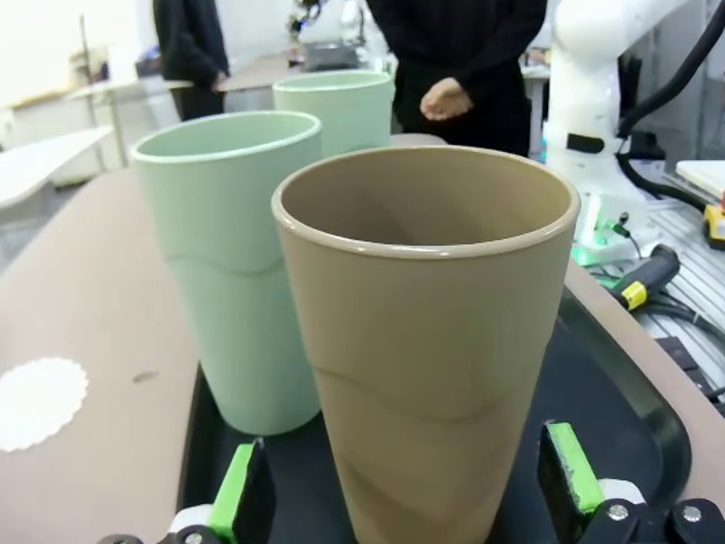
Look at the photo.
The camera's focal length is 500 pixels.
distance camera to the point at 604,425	25.3 cm
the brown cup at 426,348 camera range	11.5 cm
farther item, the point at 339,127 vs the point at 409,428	the point at 339,127
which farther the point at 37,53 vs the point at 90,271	the point at 37,53
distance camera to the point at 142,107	318.2 cm
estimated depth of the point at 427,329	11.2 cm
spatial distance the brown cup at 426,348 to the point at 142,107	363.5 cm
